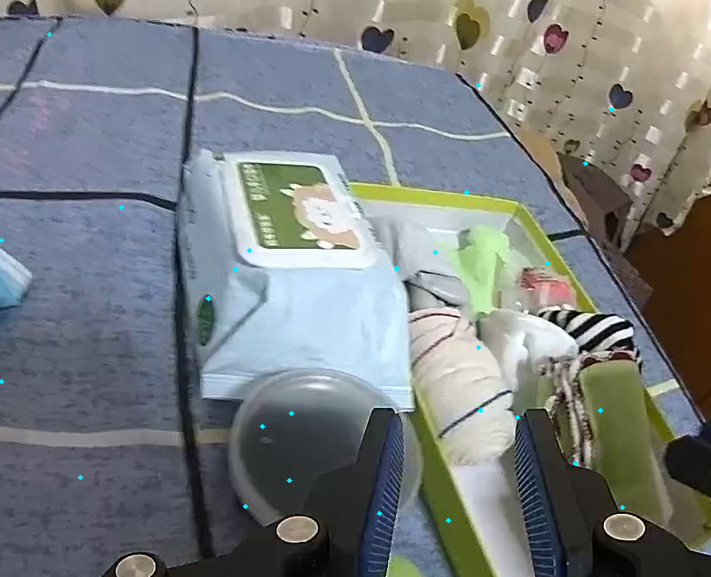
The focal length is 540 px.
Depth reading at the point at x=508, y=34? The point at x=508, y=34 lies at roughly 66.5 cm from the camera.
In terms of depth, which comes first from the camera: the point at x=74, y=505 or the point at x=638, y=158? Of the point at x=74, y=505 and the point at x=638, y=158, nearest the camera position is the point at x=74, y=505.
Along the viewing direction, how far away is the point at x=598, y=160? The distance between the camera and the point at x=598, y=160 comes out to 94.6 cm.
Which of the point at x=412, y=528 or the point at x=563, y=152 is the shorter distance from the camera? For the point at x=412, y=528 versus the point at x=563, y=152, closer to the camera is the point at x=412, y=528.
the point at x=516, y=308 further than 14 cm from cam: yes
